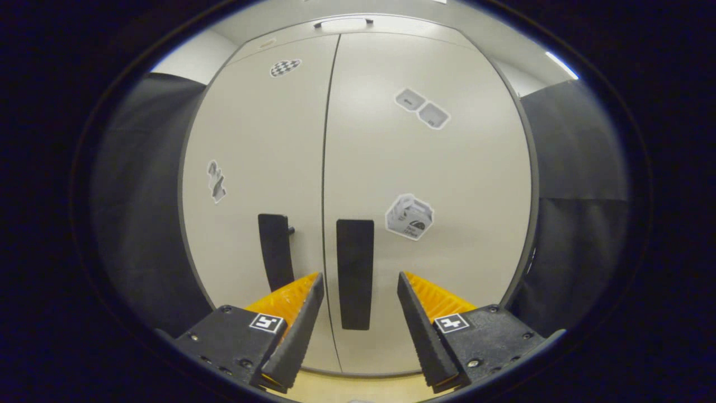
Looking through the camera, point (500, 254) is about 164 millimetres away.
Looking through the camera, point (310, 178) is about 169 millimetres away.
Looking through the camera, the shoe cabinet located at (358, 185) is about 168 millimetres away.
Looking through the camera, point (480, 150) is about 157 millimetres away.
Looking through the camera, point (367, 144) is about 164 millimetres away.
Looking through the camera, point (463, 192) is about 162 millimetres away.
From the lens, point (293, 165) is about 168 millimetres away.
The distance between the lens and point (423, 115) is 158 millimetres.
